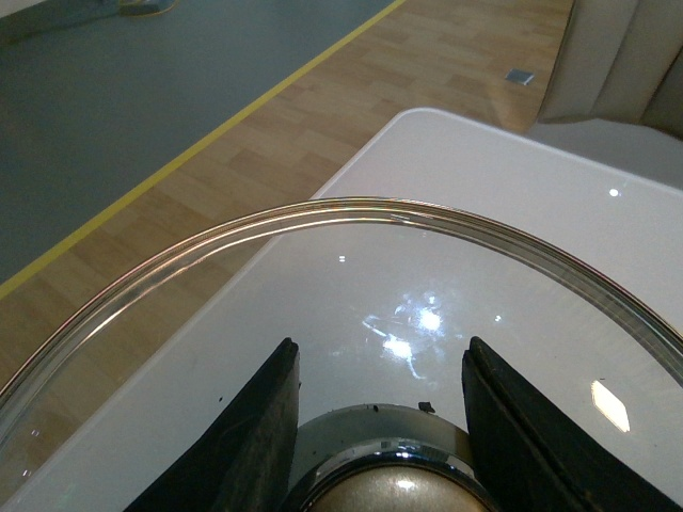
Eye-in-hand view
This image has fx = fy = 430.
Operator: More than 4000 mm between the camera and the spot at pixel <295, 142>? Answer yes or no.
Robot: No.
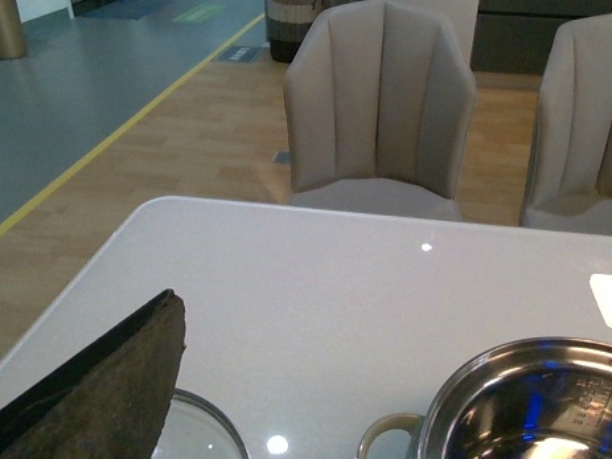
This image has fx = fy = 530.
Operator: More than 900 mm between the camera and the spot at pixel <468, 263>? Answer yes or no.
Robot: No.
